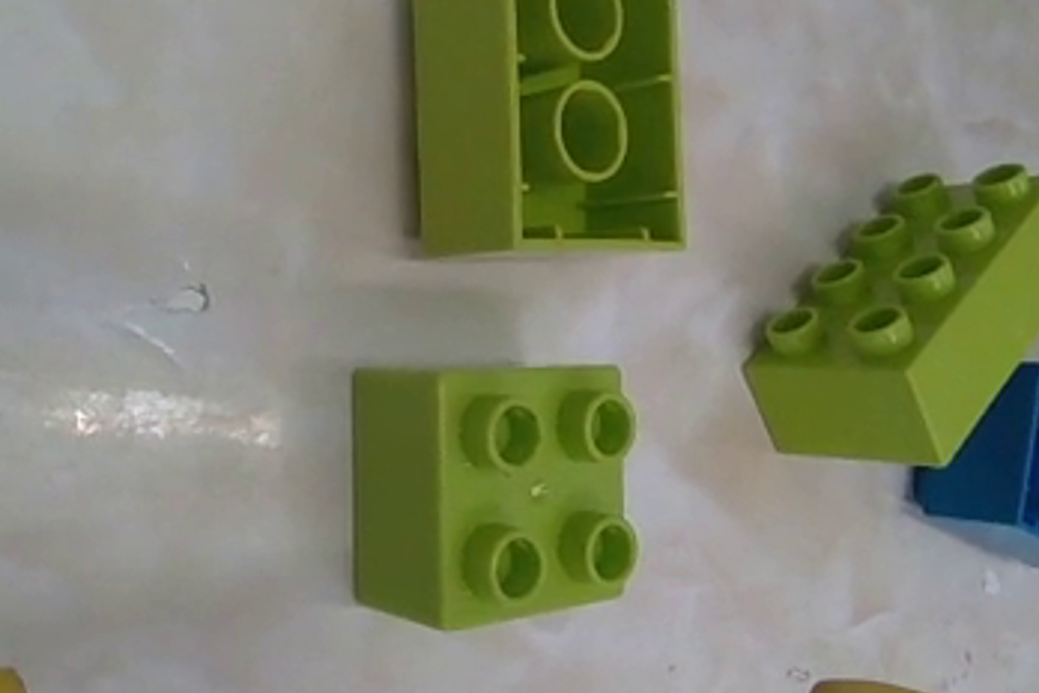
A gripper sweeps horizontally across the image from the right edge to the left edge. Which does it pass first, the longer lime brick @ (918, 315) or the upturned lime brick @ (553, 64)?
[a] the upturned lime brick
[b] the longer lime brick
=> b
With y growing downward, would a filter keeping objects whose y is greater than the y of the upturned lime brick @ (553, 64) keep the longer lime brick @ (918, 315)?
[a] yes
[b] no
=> a
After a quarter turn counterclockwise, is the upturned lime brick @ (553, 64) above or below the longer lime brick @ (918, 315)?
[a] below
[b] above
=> a
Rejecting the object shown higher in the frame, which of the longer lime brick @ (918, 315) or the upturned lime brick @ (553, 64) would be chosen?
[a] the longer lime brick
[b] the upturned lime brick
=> a
